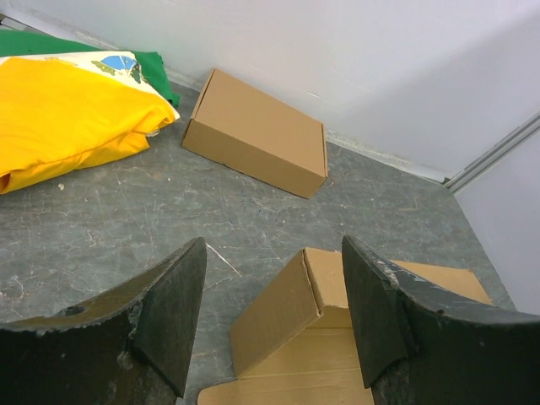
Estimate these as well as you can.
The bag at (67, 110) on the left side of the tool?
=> yes
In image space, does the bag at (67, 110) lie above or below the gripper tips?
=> above
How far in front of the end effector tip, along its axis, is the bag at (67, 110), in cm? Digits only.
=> 28.3
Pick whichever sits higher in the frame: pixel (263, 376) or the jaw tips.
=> the jaw tips
